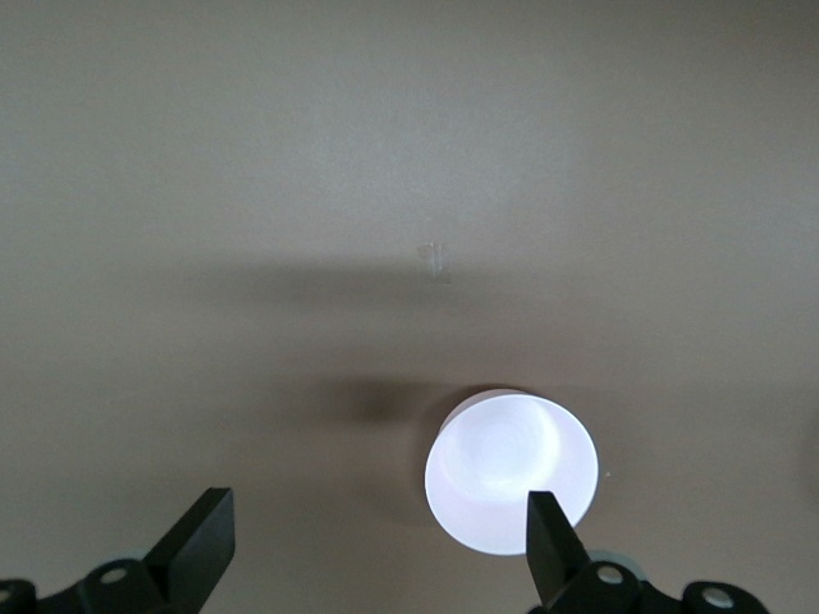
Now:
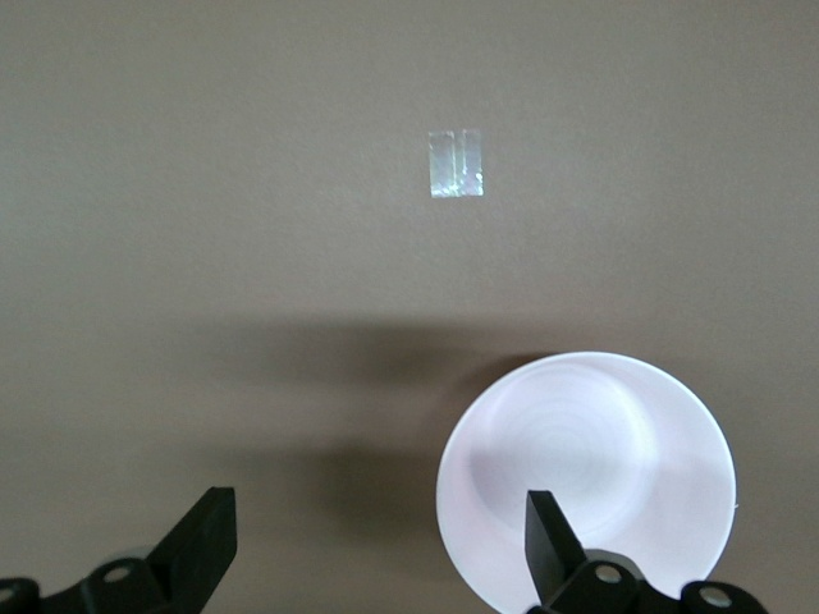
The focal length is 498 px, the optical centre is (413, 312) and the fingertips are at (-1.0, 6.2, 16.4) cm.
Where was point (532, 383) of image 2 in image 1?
[484, 405]
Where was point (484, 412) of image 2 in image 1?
[452, 422]
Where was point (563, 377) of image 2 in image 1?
[503, 401]
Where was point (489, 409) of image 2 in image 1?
[455, 420]
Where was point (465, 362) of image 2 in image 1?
[438, 391]
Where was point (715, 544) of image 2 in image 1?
[586, 498]
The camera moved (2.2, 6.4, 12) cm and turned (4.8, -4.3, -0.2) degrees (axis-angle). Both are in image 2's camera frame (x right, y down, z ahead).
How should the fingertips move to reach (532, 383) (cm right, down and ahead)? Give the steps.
Same point in image 1: (484, 405)
Lens distortion: small
With the camera's turn undone = (484, 405) rotated by (-4.8, 4.3, 0.2) degrees = (524, 451)
Disparity in y = 451 - 383 = 68 px
Pixels from centre = 451 - 312 = 139 px
Depth = (focal length * move down - pixels from centre * move ahead) / disparity = (498 * 6.4 - 139 * 12) / 68 = (3187.2 - 1668) / 68 = 1519.2 / 68 = 22.3 cm
Right of the camera = (x - centre x) * depth / focal length = (532 - 413) * 22.3 / 498 = 5.3 cm
Down from the camera = (y - centre y) * depth / focal length = (383 - 312) * 22.3 / 498 = 3.2 cm
Offset = (right, down, depth) - fingertips = (5.3, 3.2, 22.3) - (-1.0, 6.2, 16.4) = (6.3, -3.0, 5.9) cm
Would closing now pinch that exact spot? no
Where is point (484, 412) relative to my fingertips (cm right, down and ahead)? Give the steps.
Same point in image 1: (452, 422)
Lens distortion: small
With the camera's turn undone = (452, 422) rotated by (-4.8, 4.3, 0.2) degrees = (491, 468)
Disparity in y = 468 - 412 = 56 px
Pixels from centre = 468 - 312 = 156 px
Depth = (focal length * move down - pixels from centre * move ahead) / disparity = (498 * 6.4 - 156 * 12) / 56 = (3187.2 - 1872) / 56 = 1315.2 / 56 = 23.5 cm
Right of the camera = (x - centre x) * depth / focal length = (484 - 413) * 23.5 / 498 = 3.4 cm
Down from the camera = (y - centre y) * depth / focal length = (412 - 312) * 23.5 / 498 = 4.7 cm
Offset = (right, down, depth) - fingertips = (3.4, 4.7, 23.5) - (-1.0, 6.2, 16.4) = (4.4, -1.5, 7.1) cm
Would closing now pinch that exact spot? no
